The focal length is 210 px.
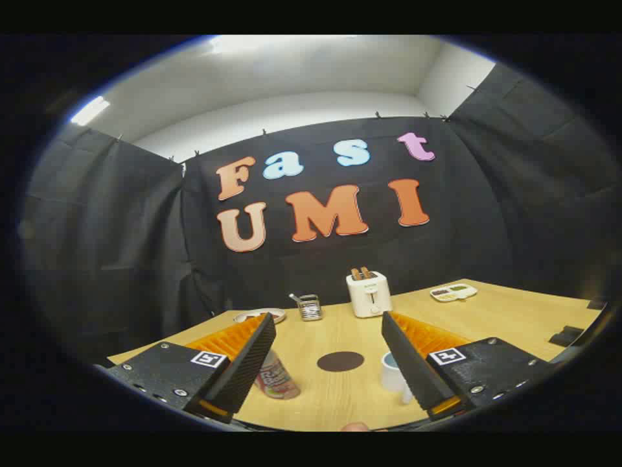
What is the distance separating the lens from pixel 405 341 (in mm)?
89

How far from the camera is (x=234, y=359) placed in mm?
76

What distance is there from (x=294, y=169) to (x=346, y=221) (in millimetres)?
379

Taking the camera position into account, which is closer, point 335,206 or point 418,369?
point 418,369

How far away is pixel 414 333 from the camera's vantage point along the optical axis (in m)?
0.097

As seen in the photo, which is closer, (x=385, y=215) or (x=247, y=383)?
(x=247, y=383)

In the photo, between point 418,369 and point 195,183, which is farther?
point 195,183

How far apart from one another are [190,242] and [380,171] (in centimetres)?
102.4

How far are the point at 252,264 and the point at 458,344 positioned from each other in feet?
3.065

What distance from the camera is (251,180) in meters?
0.996

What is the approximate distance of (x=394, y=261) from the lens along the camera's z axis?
852 mm

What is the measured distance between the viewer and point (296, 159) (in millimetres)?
980

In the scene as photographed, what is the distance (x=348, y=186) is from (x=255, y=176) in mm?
457

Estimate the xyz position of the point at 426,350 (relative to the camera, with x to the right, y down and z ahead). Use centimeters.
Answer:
(5.6, 6.5, 7.6)

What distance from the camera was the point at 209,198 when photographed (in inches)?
40.23

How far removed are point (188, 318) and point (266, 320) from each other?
3.350 feet

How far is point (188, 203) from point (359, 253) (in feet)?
3.060

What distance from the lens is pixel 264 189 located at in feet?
3.214

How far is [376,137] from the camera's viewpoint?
94.3 cm

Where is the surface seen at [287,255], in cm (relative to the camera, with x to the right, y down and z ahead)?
(-10.1, 10.8, 91.9)

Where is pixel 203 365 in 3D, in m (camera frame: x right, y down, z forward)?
(-0.045, 0.060, 0.061)
